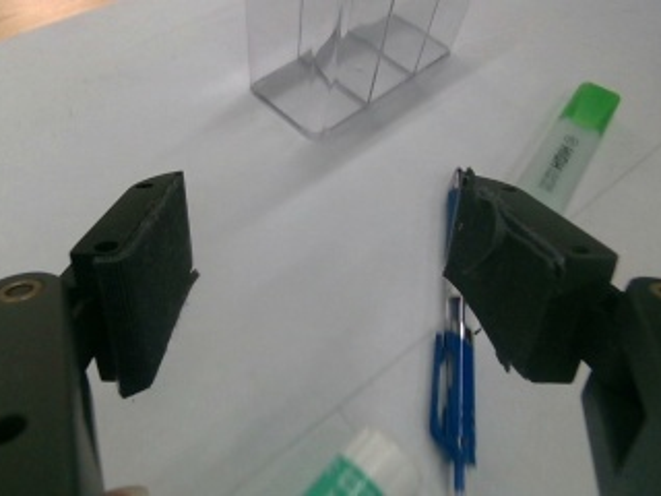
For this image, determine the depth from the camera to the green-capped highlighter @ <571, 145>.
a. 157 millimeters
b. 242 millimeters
b
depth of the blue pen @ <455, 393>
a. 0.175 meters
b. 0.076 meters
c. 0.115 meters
a
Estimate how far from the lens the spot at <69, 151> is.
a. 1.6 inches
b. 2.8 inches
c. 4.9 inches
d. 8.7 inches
d
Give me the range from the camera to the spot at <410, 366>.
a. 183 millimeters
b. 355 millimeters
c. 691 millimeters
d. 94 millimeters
a
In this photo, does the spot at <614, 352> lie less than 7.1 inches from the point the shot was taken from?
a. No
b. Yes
b
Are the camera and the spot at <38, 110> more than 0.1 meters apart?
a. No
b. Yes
b
